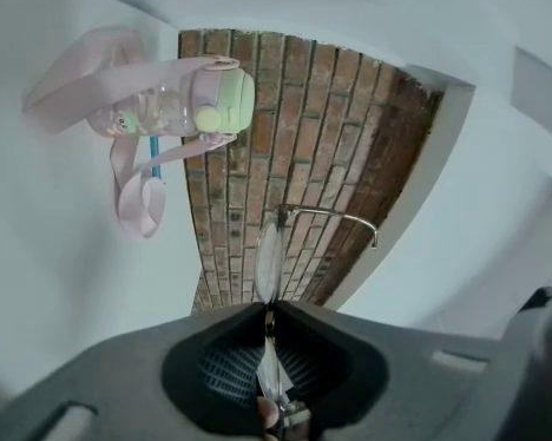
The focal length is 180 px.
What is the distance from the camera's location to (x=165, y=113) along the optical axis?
0.135 metres

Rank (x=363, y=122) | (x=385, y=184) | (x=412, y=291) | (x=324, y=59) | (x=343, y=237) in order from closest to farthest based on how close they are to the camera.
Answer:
(x=324, y=59) → (x=363, y=122) → (x=385, y=184) → (x=343, y=237) → (x=412, y=291)

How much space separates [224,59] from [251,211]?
0.467m

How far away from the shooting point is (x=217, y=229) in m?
0.608

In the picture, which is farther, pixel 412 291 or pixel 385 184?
pixel 412 291

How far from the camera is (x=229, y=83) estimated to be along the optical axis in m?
0.132

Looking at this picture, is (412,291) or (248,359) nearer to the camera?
(248,359)

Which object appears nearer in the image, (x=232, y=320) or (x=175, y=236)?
(x=232, y=320)

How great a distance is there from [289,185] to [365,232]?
0.407 m

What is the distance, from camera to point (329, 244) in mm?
732

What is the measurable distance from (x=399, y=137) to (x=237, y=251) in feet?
2.270

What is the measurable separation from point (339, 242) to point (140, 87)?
757mm

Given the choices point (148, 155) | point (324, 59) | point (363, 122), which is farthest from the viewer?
point (363, 122)

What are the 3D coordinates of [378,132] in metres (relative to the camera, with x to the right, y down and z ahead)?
(0.290, -0.248, 0.438)

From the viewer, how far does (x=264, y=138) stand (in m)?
0.427

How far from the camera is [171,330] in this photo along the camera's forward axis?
0.204 feet

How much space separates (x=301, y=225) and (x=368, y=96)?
1.492ft

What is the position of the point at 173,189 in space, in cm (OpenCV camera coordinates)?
(-25.5, -7.8, 40.5)

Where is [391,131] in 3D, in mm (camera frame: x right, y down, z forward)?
(335, -257, 436)

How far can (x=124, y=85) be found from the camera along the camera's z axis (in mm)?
83

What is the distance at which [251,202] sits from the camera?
0.550 m

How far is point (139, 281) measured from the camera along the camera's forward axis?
10.66 inches

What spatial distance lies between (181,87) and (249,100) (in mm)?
64
